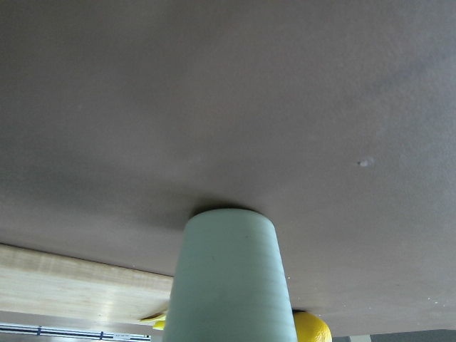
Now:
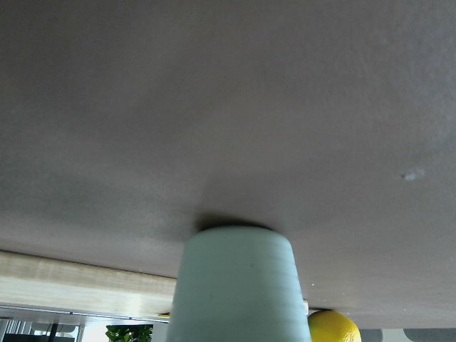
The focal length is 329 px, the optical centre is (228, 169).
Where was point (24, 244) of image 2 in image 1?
[32, 236]
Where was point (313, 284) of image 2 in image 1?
[289, 277]
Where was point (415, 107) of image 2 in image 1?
[363, 108]
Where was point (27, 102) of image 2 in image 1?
[94, 99]
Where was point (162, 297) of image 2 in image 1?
[152, 293]
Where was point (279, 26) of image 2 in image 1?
[278, 53]
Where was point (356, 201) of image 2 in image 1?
[326, 186]
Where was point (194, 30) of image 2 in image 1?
[225, 53]
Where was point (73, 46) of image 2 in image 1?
[142, 61]
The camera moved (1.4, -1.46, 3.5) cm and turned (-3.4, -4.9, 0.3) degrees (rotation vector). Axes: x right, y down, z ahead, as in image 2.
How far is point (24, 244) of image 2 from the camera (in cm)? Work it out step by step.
Match in image 1: (32, 236)
Lens distortion: small
With the camera's turn undone = (32, 236) rotated by (3.4, 4.9, -0.3) degrees = (70, 214)
Parallax in x = 70 - 24 = 46 px
Pixels from centre = 70 - 228 = -158 px
Depth = (focal length * move right - pixels from centre * move ahead) / parallax = (329 * 1.4 - (-158) * 3.5) / 46 = (460.6 - (-553)) / 46 = 1013.6 / 46 = 22.0 cm
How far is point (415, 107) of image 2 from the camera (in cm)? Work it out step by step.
Match in image 1: (363, 108)
Lens distortion: small
With the camera's turn undone = (363, 108) rotated by (3.4, 4.9, -0.3) degrees = (399, 84)
Parallax in y = 84 - 107 = -23 px
Pixels from centre = 84 - 169 = -85 px
Depth = (focal length * move down - pixels from centre * move ahead) / parallax = (329 * (-1.46) - (-85) * 3.5) / (-23) = (-480.34 - (-297.5)) / (-23) = -182.84 / (-23) = 7.9 cm
